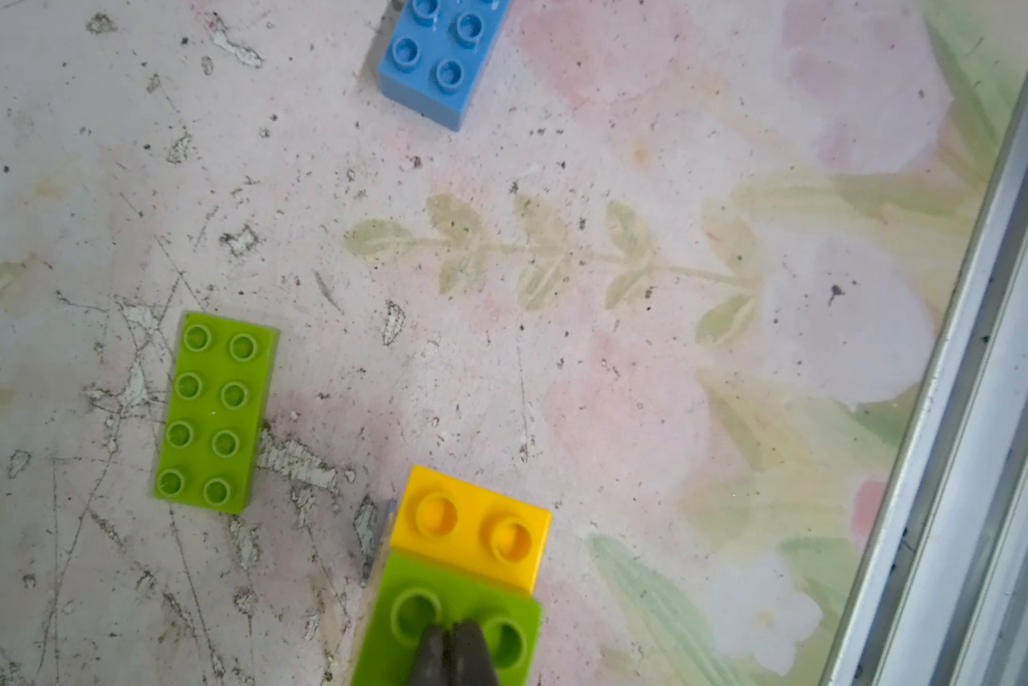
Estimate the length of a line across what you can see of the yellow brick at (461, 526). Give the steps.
True size ≈ 3.1 cm
Edges: (401, 505), (542, 554)
Size in pixels = sqrt((542 - 401)^2 + (554 - 505)^2) = 149 px
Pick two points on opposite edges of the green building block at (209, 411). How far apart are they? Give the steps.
True size ≈ 3.3 cm
Edges: (169, 404), (261, 421)
Size in pixels = sqrt((261 - 169)^2 + (421 - 404)^2) = 94 px
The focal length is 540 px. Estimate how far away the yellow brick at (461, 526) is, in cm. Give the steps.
Distance = focal length * true size / size in pixels = 540 * 3.1 / 149 = 11.2 cm
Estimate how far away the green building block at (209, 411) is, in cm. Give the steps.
Distance = focal length * true size / size in pixels = 540 * 3.3 / 94 = 19.0 cm
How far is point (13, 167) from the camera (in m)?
0.20
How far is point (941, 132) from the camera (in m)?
0.21
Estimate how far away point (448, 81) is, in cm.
18.4
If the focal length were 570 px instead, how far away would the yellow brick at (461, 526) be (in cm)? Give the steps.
Distance = focal length * true size / size in pixels = 570 * 3.1 / 149 = 11.9 cm
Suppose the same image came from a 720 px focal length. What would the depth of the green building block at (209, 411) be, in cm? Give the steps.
Distance = focal length * true size / size in pixels = 720 * 3.3 / 94 = 25.3 cm
